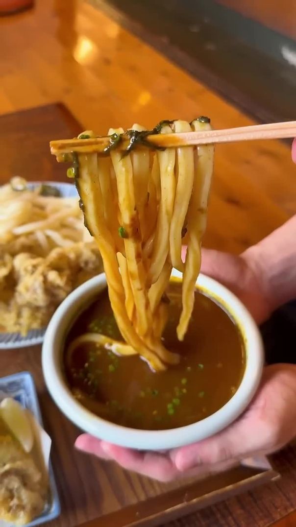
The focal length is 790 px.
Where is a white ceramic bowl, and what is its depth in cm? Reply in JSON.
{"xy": [148, 436], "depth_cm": 43.9}
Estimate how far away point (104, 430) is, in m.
0.44
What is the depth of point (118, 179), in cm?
42.8
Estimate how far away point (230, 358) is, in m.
0.49
